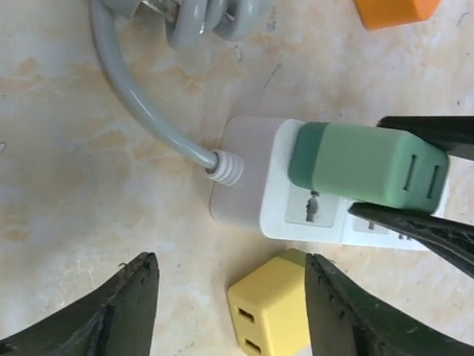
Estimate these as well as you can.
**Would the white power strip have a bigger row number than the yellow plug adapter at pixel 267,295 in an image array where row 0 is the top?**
No.

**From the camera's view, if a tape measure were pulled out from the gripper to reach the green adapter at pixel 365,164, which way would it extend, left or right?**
Right.

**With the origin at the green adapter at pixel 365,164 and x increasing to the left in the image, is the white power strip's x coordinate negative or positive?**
Positive.

